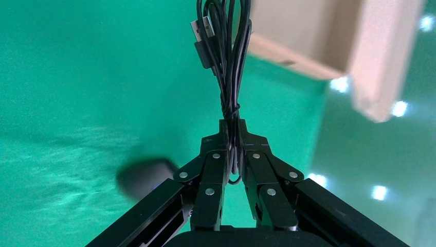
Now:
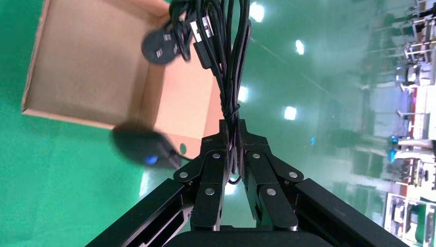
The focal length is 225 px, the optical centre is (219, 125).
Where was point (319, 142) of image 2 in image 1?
out of view
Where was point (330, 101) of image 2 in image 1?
out of view
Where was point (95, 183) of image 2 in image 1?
[280, 127]
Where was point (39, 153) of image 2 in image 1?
[241, 86]
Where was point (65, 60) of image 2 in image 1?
out of view
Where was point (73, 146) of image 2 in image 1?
[266, 83]
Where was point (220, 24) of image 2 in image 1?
moved
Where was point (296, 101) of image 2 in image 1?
out of view
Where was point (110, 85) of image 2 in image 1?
[301, 21]
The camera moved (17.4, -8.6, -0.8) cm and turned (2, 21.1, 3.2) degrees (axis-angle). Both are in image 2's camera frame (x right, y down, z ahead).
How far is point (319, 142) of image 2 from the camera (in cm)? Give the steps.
Match in image 1: out of view, so can't triangulate
Depth by eye ≈ 100.2 cm
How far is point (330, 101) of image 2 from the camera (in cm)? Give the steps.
Match in image 1: out of view, so can't triangulate
Depth by eye ≈ 105.6 cm
